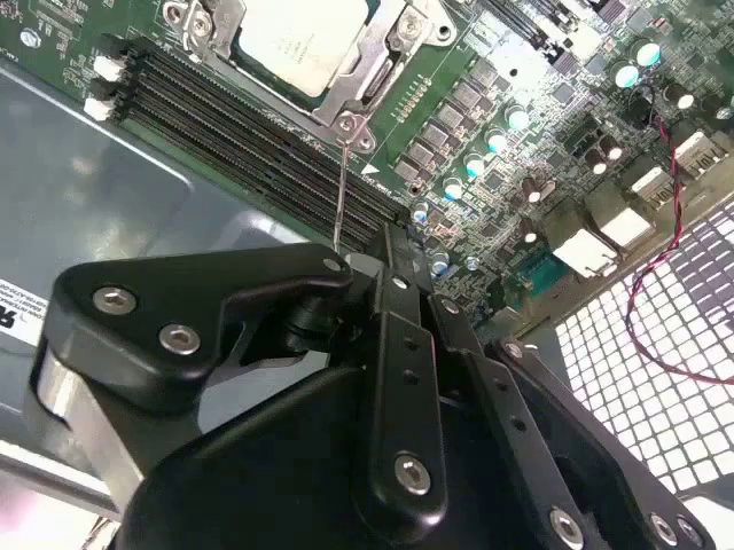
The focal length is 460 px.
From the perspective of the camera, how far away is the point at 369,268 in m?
0.13

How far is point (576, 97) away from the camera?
7.49 inches

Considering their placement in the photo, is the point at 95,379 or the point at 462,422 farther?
the point at 462,422

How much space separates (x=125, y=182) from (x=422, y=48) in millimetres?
149

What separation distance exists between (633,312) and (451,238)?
9.1cm

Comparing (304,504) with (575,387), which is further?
(575,387)

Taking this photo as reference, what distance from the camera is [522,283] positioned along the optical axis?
9.58 inches

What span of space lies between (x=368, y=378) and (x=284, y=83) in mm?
153

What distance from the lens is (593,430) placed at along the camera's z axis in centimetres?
9.7

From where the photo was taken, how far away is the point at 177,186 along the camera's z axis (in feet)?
0.75

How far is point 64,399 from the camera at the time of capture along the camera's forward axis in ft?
0.23

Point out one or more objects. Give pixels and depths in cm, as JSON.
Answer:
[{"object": "cpu", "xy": [301, 40], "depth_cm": 18.1}, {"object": "socket", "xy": [384, 69], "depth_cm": 18.7}, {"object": "thin upright lever", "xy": [341, 189], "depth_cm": 22.6}]

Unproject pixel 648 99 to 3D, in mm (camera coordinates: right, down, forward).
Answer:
(118, -72, 187)

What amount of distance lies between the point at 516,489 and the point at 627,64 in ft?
0.59

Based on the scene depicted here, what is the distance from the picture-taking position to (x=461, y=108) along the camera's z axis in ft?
0.64

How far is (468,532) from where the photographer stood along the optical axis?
0.214 feet

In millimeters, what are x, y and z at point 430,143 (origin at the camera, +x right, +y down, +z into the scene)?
(29, -58, 204)
